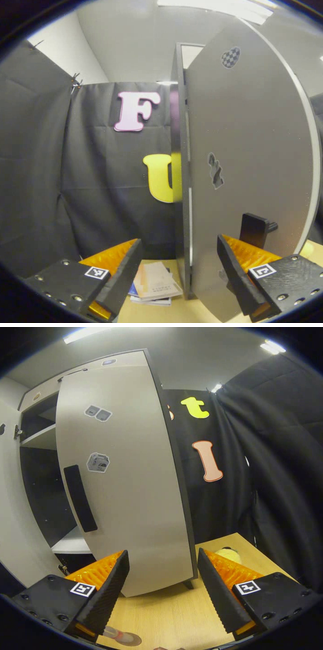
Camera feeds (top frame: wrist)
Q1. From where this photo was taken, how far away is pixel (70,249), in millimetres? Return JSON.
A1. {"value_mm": 525}

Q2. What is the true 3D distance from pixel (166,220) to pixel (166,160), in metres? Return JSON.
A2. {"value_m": 0.376}

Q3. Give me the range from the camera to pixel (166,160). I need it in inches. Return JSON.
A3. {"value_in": 31.2}

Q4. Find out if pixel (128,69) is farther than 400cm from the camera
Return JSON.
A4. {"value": false}

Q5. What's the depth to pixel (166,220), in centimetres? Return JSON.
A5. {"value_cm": 75.1}

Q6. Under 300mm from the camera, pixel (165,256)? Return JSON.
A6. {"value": false}

